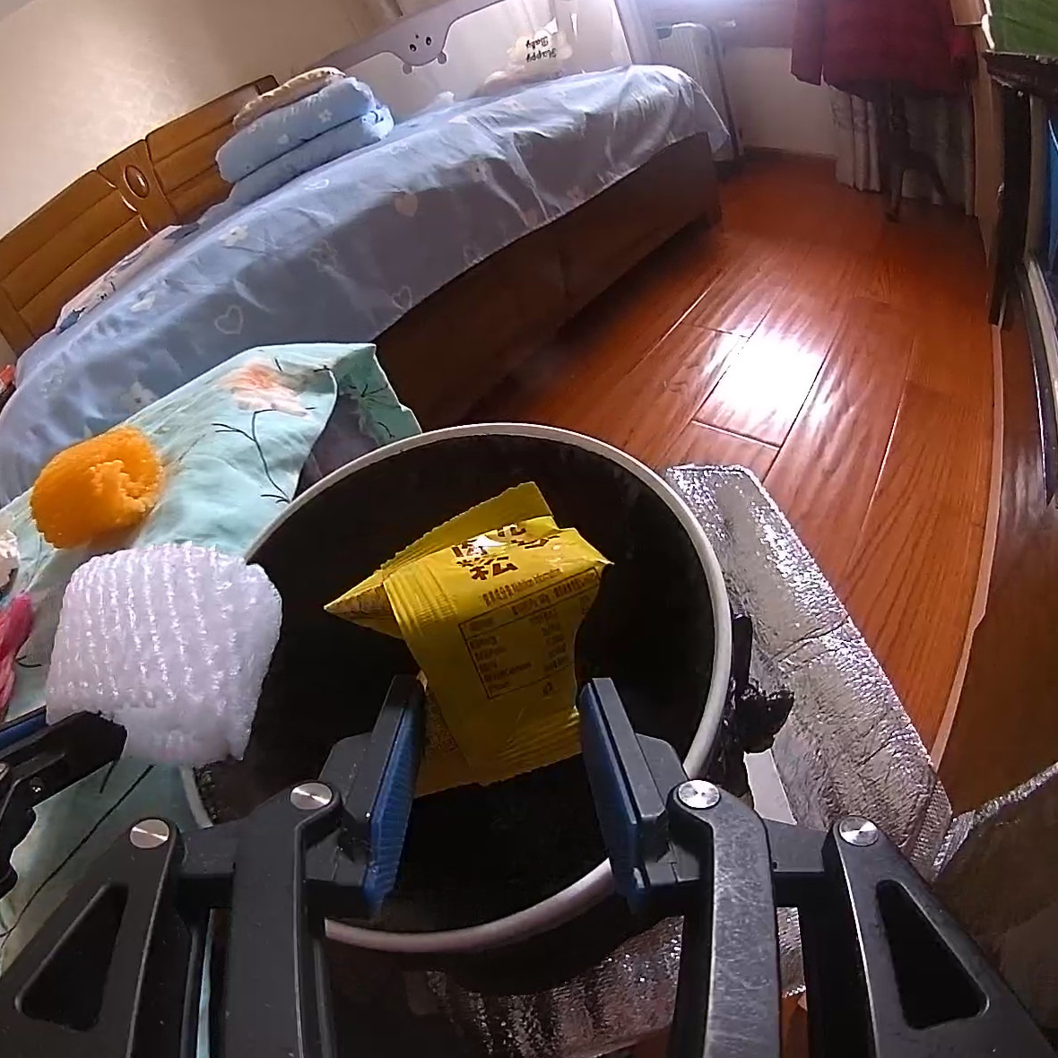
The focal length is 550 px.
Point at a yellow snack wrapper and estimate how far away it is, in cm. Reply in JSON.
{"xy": [488, 599], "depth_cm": 11.1}
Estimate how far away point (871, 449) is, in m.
0.708
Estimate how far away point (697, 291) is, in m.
1.116
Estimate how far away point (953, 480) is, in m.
0.620
